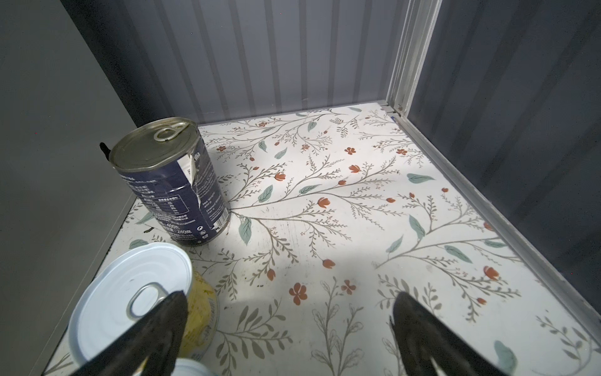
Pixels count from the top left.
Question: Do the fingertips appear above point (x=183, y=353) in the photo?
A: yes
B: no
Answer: A

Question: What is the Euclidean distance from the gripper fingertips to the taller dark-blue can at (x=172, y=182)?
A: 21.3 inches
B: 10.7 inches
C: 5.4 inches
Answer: C

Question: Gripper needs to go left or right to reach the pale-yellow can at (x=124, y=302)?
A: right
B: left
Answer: B

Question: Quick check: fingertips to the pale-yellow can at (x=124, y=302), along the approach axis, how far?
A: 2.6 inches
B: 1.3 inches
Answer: B

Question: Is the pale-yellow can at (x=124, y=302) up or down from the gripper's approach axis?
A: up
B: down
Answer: B

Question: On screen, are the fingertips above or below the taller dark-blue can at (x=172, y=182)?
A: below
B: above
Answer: A

